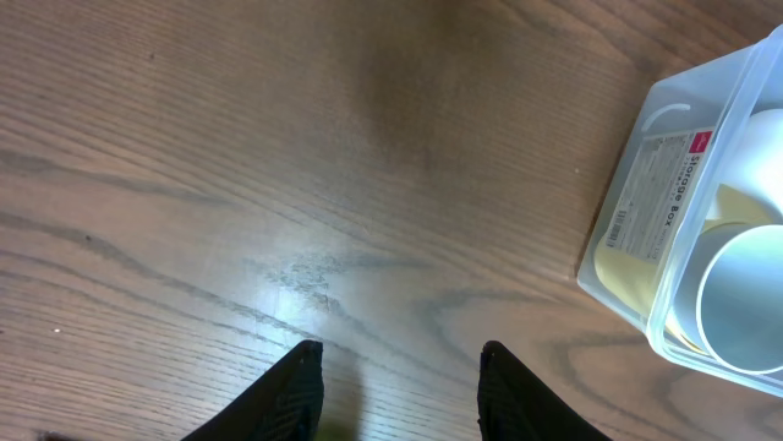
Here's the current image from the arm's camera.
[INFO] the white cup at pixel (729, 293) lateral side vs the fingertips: right
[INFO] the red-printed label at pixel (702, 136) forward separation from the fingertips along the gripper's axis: 13.1 cm
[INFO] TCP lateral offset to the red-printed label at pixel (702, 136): right by 15.9 cm
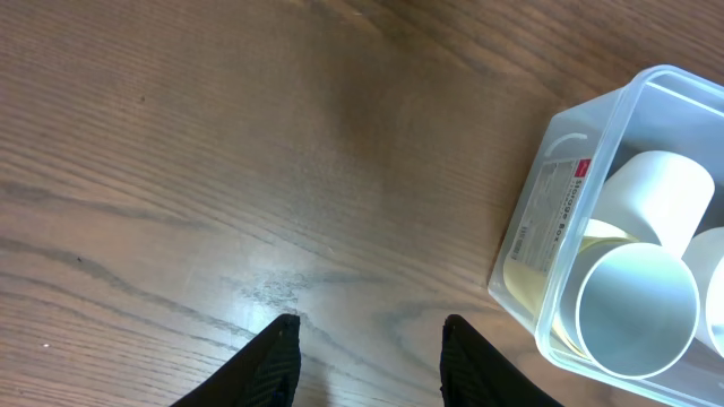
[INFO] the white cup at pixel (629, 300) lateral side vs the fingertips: right
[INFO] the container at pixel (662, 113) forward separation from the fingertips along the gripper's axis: 16.7 cm
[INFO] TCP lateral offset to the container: right by 19.3 cm
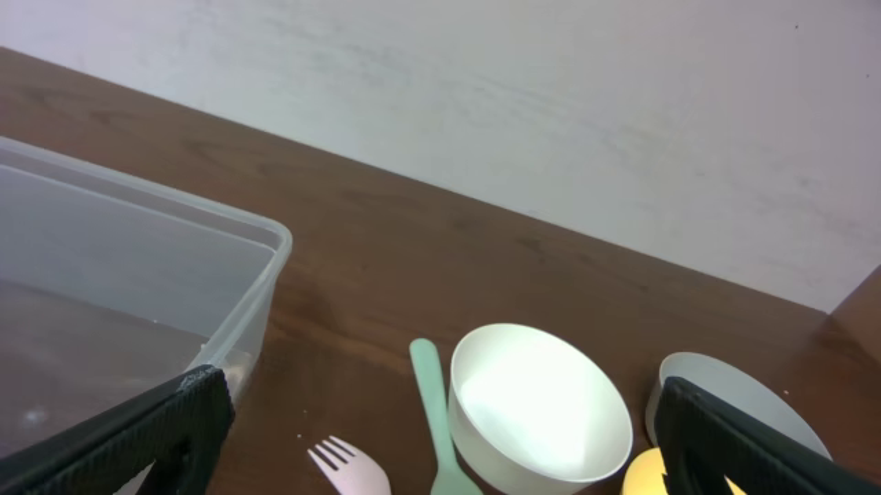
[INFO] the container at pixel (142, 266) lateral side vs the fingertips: left
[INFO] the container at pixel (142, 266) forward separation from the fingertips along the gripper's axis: 18.0 cm
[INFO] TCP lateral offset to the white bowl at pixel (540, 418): right by 7.5 cm
